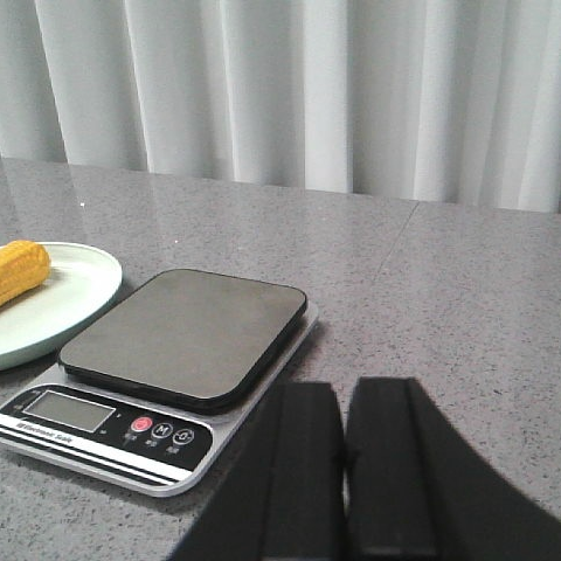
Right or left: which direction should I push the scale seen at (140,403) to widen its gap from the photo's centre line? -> left
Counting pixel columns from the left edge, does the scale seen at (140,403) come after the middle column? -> no
